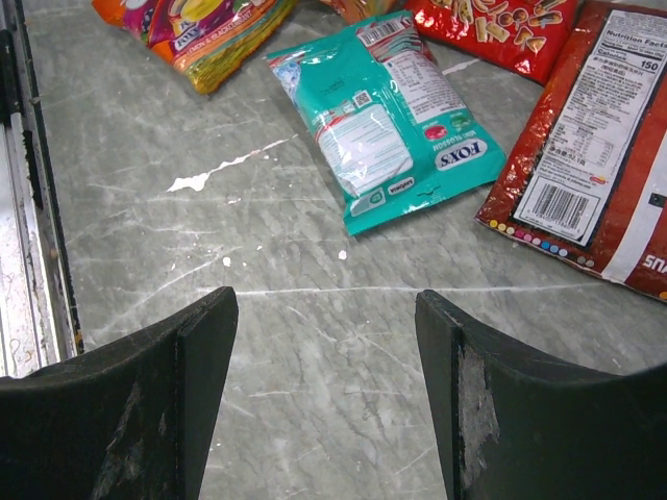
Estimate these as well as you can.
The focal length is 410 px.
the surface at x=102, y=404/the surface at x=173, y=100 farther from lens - the surface at x=173, y=100
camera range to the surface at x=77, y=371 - 69mm
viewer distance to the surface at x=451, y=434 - 105mm
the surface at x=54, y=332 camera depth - 337mm
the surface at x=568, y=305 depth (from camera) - 292mm
